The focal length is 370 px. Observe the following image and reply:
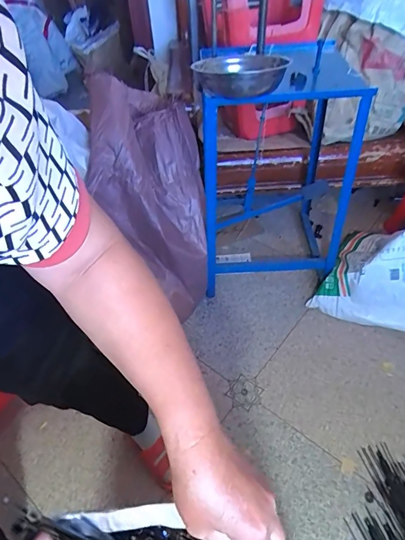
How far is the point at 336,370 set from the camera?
1.158m

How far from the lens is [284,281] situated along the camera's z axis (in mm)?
1438

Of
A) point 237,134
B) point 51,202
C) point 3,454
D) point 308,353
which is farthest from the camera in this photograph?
point 237,134

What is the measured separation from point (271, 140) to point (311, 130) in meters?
0.185

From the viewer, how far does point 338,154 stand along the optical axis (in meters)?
1.470

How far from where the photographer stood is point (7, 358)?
1.689ft

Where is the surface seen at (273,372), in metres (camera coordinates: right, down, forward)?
(0.223, 0.323, 1.165)

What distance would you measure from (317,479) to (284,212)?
1065 mm

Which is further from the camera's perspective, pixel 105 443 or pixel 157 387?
pixel 105 443

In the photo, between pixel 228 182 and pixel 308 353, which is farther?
pixel 228 182

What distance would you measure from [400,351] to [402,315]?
116 mm

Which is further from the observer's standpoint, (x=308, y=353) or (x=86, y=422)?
(x=308, y=353)

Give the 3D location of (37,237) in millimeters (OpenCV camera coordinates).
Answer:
(-115, -22, 259)

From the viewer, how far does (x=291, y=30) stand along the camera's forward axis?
4.456ft

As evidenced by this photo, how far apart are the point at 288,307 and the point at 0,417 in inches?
38.72

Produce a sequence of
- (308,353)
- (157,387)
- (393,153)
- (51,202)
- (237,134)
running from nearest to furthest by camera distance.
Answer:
(51,202)
(157,387)
(308,353)
(393,153)
(237,134)

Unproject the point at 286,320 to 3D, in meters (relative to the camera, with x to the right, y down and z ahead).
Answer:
(0.294, 0.177, 1.295)

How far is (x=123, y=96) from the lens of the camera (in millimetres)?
1016

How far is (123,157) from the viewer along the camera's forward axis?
38.43 inches

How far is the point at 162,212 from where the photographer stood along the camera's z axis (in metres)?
1.144

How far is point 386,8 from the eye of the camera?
4.151ft

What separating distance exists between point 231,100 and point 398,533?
1088mm

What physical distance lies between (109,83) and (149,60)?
826 millimetres
